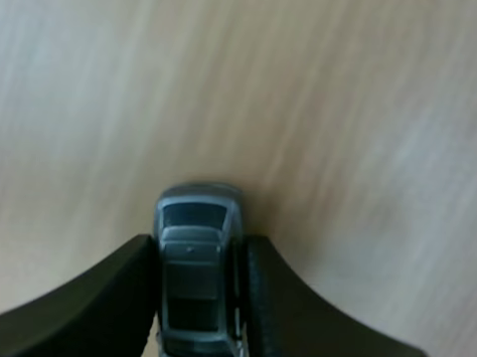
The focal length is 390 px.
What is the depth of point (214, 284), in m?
0.10
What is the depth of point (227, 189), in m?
0.12
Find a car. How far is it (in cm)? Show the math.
Location: (198, 215)
Opposite edges: (161, 282), (238, 279)
Apparent size = sqrt((238 - 161)^2 + (282 - 279)^2) = 77 px
Physical size ≈ 2.1 cm
Distance from the camera = focal length * physical size / apparent size = 390 * 2.1 / 77 = 10.6 cm
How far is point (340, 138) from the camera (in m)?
0.12
